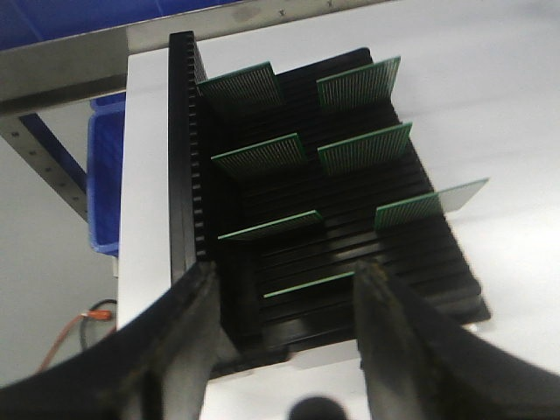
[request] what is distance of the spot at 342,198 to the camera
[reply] Approx. 12.8 in.
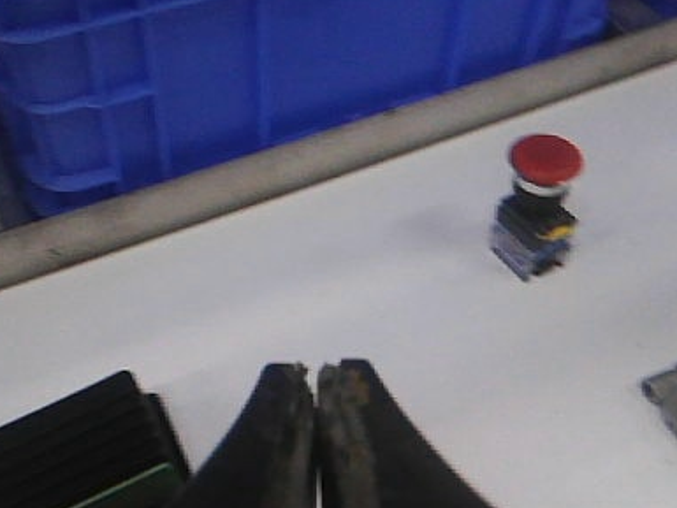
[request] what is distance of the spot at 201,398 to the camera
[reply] Approx. 17.3 in.
